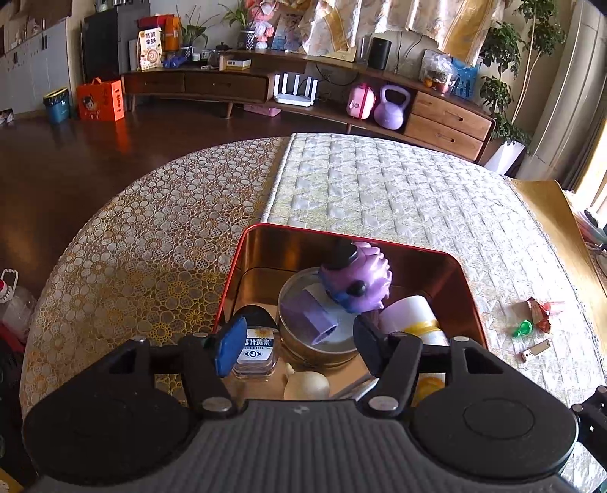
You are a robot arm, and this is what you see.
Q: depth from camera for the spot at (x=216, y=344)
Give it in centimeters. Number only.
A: 9.4
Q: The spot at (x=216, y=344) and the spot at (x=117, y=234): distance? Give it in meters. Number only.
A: 0.250
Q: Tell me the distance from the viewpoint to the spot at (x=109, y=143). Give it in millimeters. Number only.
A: 1358
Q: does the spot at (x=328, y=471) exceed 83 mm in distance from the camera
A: no
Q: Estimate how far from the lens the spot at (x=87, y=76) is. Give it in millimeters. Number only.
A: 1448
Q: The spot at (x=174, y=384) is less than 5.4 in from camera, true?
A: no
